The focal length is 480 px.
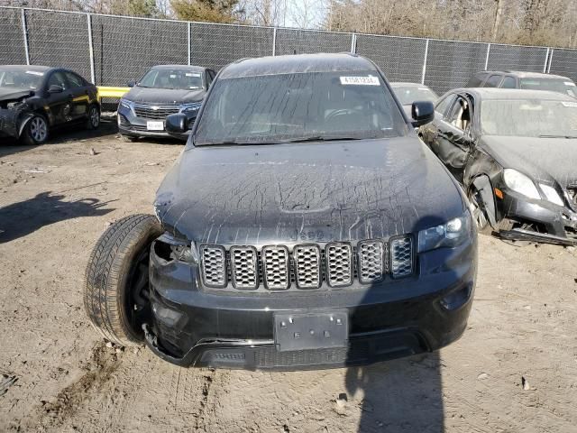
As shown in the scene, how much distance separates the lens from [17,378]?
2.81 m

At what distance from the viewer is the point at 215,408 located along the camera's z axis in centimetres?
256

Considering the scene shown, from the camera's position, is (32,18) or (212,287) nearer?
(212,287)

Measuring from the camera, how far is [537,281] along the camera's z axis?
157 inches

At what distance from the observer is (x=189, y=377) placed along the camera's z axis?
9.20 feet

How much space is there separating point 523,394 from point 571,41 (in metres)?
31.2

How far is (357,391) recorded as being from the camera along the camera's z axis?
264 centimetres

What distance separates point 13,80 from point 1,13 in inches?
247

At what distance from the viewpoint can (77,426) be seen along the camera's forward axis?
244 centimetres

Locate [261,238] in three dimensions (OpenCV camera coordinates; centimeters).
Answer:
(-12, 10, 225)

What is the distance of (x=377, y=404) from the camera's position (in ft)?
8.32

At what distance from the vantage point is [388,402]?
8.35 feet

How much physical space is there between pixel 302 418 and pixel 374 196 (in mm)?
1204

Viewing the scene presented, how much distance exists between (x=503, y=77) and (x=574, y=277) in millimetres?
7682

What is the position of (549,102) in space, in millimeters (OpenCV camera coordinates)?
(3089, -1350, 5668)

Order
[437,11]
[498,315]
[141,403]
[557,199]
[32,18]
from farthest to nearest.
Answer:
1. [437,11]
2. [32,18]
3. [557,199]
4. [498,315]
5. [141,403]

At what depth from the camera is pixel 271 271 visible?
228 centimetres

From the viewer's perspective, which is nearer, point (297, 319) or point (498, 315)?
point (297, 319)

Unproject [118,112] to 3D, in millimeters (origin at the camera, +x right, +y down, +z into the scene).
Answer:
(-3603, -2208, 10156)

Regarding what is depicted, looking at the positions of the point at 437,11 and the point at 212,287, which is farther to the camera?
the point at 437,11

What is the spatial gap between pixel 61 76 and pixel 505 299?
10.3 metres

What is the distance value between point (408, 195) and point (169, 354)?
1.49m

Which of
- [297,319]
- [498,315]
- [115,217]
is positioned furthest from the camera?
[115,217]
